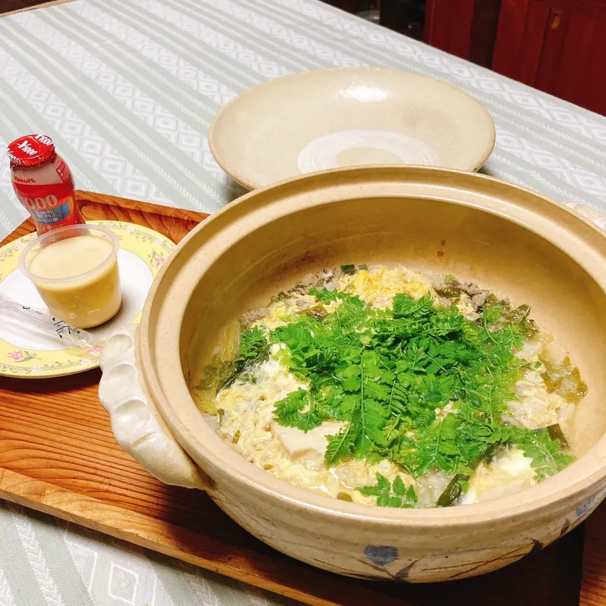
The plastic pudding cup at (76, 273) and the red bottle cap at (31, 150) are 3.4 inches apart.
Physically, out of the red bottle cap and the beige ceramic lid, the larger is the beige ceramic lid.
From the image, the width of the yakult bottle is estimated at 1.6 inches.
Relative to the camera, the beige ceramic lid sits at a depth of 27.6 inches.
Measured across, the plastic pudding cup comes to 2.8 inches.
